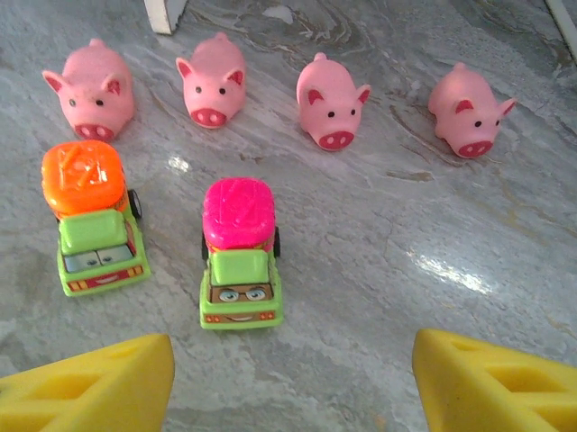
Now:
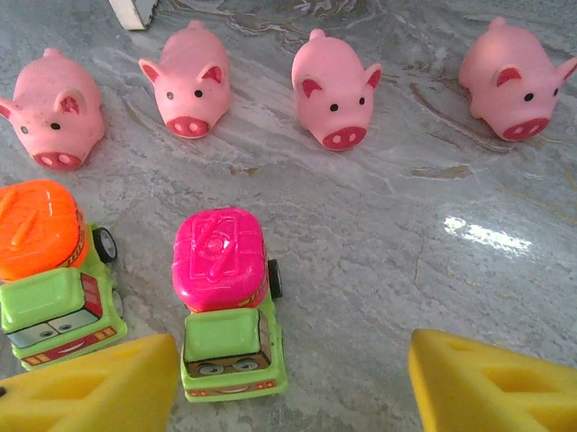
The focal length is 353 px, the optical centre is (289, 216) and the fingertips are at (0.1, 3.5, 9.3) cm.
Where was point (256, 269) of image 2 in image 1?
[270, 222]
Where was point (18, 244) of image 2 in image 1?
[81, 186]
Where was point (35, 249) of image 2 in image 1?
[93, 192]
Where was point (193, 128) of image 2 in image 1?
[213, 119]
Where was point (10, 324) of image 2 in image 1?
[68, 248]
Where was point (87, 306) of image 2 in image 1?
[128, 243]
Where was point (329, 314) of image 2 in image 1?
[316, 274]
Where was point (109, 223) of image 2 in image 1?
[135, 189]
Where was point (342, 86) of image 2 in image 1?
[338, 99]
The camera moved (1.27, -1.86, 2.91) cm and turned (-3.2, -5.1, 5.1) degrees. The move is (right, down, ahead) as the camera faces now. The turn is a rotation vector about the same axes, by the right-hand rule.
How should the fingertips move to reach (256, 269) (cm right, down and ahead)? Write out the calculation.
In image 1: (270, 222)
Lens distortion: small
Corrected for the turn = (270, 222) rotated by (3.2, 5.1, -5.1) degrees = (301, 203)
Disparity in y = 203 − 269 = -66 px
Pixels from centre = 203 − 216 = -13 px
Depth = (focal length × move down − pixels from centre × move ahead) / disparity = (353 × (-1.86) − (-13) × 2.91) / (-66) = (-656.58 − (-37.83)) / (-66) = -618.75 / (-66) = 9.4 cm
Right of the camera = (x − centre x) × depth / focal length = (256 − 289) × 9.4 / 353 = -0.9 cm
Down from the camera = (y − centre y) × depth / focal length = (269 − 216) × 9.4 / 353 = 1.4 cm
Offset = (right, down, depth) − fingertips = (-0.9, 1.4, 9.4) − (0.1, 3.5, 9.3) = (-1.0, -2.1, 0.1) cm
If I closed now, would that point be between the fingertips? no
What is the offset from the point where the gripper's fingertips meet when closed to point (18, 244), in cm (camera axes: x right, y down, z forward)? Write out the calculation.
In image 1: (81, 186)
Lens distortion: small
Corrected for the turn = (81, 186) rotated by (3.2, 5.1, -5.1) degrees = (118, 184)
Disparity in x = 118 − 18 = 100 px
Pixels from centre = 118 − 289 = -171 px
Depth = (focal length × move right − pixels from centre × move ahead) / disparity = (353 × 1.27 − (-171) × 2.91) / 100 = (448.31 − (-497.61)) / 100 = 945.92 / 100 = 9.5 cm
Right of the camera = (x − centre x) × depth / focal length = (18 − 289) × 9.5 / 353 = -7.3 cm
Down from the camera = (y − centre y) × depth / focal length = (244 − 216) × 9.5 / 353 = 0.8 cm
Offset = (right, down, depth) − fingertips = (-7.3, 0.8, 9.5) − (0.1, 3.5, 9.3) = (-7.4, -2.7, 0.2) cm
If I closed now, would that point be between the fingertips? no
